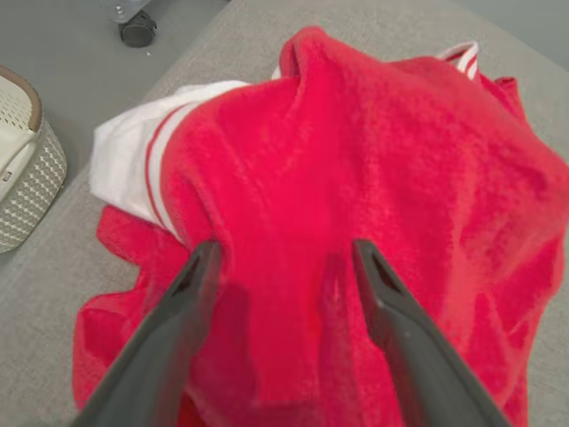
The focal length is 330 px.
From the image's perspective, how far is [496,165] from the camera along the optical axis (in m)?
0.13

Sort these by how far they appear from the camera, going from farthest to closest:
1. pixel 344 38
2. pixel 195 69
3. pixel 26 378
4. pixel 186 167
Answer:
1. pixel 344 38
2. pixel 195 69
3. pixel 26 378
4. pixel 186 167

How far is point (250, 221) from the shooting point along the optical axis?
0.388 feet

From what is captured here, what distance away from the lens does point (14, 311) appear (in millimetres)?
144

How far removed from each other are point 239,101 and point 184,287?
0.237ft

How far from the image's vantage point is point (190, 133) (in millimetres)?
119

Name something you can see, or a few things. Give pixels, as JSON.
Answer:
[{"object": "perforated white basket", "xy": [27, 198]}]

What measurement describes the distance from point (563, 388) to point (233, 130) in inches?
8.06

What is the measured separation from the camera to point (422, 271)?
0.13 meters

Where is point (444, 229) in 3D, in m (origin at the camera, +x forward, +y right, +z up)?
(0.124, 0.061, -0.006)

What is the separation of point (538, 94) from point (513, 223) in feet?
0.57

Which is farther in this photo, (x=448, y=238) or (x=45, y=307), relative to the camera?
(x=45, y=307)

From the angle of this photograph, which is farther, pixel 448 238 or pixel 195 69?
pixel 195 69

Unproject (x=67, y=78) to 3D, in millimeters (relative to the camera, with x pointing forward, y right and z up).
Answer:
(594, -386, 241)

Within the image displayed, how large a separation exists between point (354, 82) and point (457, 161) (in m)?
0.05

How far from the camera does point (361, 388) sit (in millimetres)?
115

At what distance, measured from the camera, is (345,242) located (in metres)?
0.13

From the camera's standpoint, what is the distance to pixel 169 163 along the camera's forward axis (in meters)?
0.12
